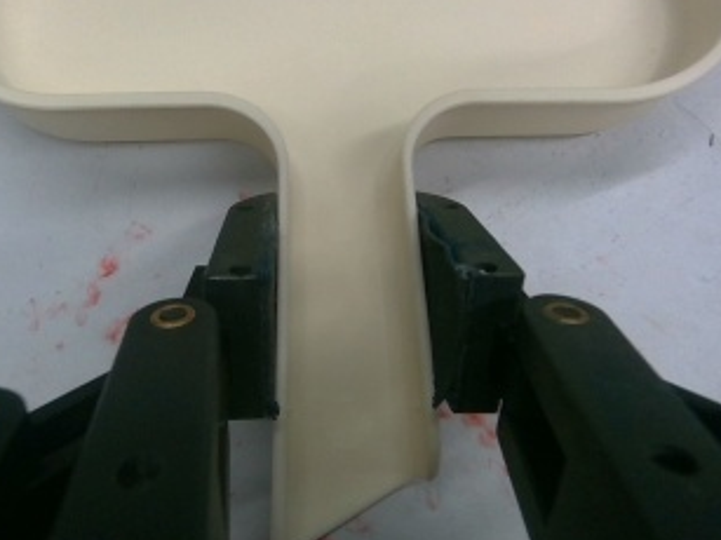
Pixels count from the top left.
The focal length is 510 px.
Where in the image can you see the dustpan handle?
x=344, y=341
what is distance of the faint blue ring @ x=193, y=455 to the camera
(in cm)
There isn't a faint blue ring in this view.
